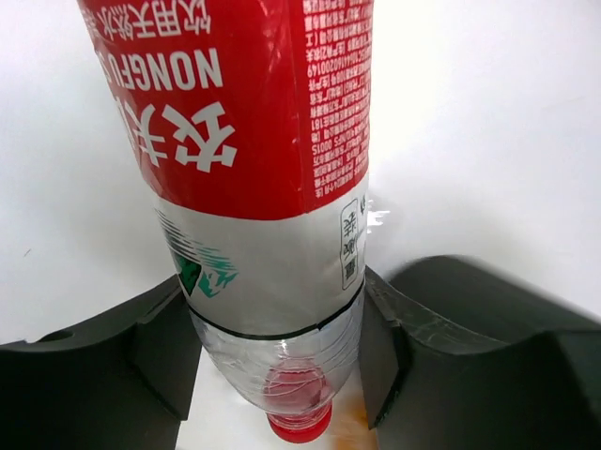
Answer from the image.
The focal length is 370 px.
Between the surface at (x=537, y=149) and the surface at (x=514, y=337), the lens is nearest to the surface at (x=514, y=337).
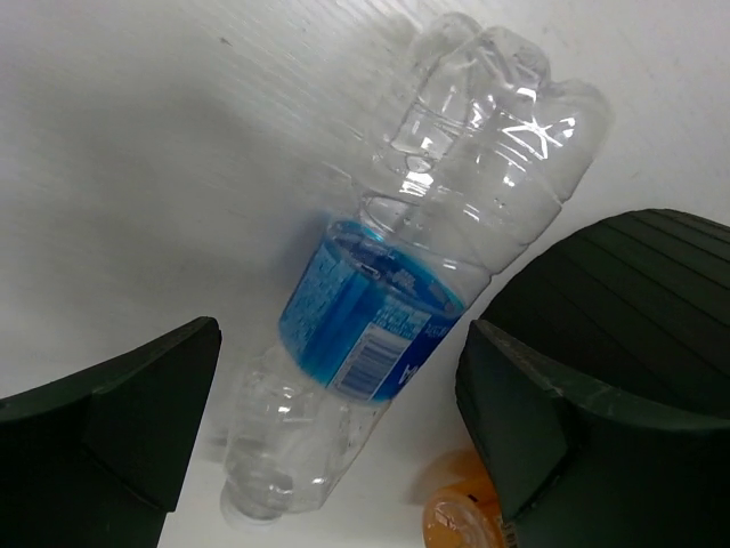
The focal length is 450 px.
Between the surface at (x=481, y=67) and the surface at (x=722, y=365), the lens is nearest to the surface at (x=722, y=365).
